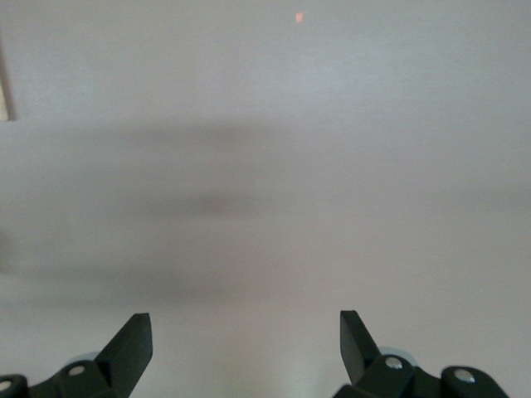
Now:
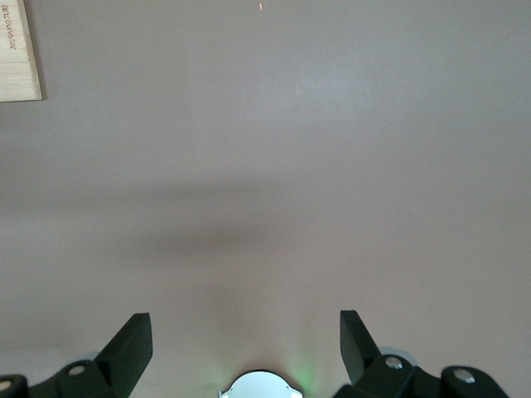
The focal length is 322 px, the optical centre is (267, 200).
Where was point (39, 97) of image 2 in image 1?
[6, 117]
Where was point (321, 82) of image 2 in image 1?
[368, 122]
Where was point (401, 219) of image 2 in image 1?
[445, 288]
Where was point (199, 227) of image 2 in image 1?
[202, 282]
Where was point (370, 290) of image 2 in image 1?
hidden
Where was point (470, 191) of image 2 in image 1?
out of view
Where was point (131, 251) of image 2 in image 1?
[120, 303]
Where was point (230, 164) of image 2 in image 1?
[244, 213]
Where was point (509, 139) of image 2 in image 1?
out of view
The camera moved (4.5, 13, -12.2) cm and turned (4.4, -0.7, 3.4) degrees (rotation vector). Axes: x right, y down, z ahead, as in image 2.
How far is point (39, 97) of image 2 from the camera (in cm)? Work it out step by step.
In image 1: (6, 117)
Lens distortion: small
Without the rotation = (6, 117) rotated by (-4.4, 0.7, -3.4) degrees = (13, 159)
Shift in y = 159 - 97 = 62 px
Pixels from centre = 159 - 200 = -41 px
Depth = (focal length · move down - pixels from centre · move ahead) / shift = (322 · 13 - (-41) · (-12.2)) / 62 = (4186 - 500.2) / 62 = 3685.8 / 62 = 59.4 cm
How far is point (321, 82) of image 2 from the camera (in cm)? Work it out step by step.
In image 1: (368, 122)
Lens distortion: small
Without the rotation = (368, 122) rotated by (-4.4, 0.7, -3.4) degrees = (367, 142)
Shift in y = 142 - 82 = 60 px
Pixels from centre = 142 - 200 = -58 px
Depth = (focal length · move down - pixels from centre · move ahead) / shift = (322 · 13 - (-58) · (-12.2)) / 60 = (4186 - 707.6) / 60 = 3478.4 / 60 = 58.0 cm
